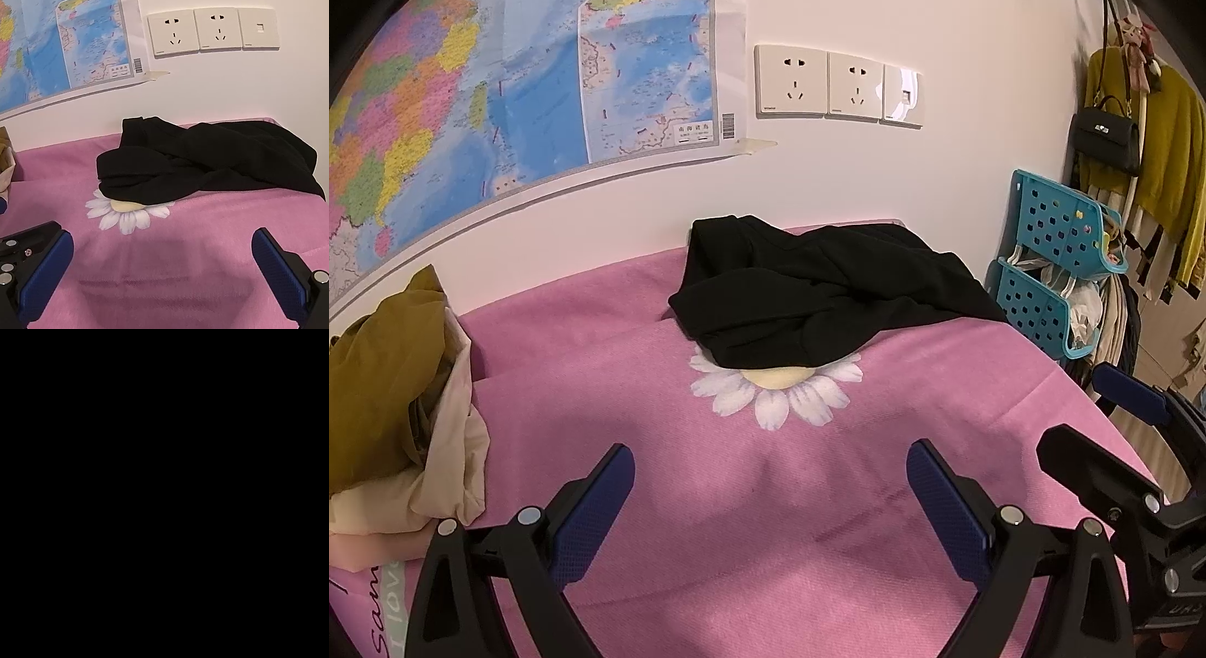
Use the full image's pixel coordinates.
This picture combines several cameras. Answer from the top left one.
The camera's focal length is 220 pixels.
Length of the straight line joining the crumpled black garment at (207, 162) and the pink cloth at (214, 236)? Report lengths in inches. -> 4.6 in
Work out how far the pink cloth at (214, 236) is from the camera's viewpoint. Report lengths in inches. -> 9.2 in
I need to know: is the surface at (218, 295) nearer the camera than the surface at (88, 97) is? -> Yes
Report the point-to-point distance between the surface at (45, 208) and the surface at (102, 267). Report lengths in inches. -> 7.1 in
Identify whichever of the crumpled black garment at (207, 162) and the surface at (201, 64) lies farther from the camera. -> The surface at (201, 64)
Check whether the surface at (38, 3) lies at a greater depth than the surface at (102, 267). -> Yes
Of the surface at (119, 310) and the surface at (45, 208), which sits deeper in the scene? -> The surface at (45, 208)
